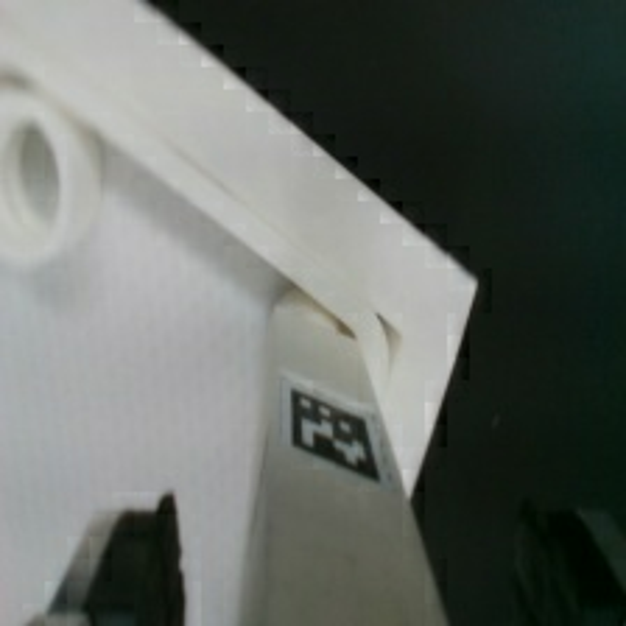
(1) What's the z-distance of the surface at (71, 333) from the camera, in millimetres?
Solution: about 176 mm
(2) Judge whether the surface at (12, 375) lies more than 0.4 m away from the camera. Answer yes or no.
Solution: no
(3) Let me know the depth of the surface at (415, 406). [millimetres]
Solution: about 167 mm
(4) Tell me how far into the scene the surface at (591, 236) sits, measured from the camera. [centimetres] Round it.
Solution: about 19 cm
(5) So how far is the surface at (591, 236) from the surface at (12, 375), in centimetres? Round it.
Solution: about 24 cm
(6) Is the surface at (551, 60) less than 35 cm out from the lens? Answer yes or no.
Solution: yes
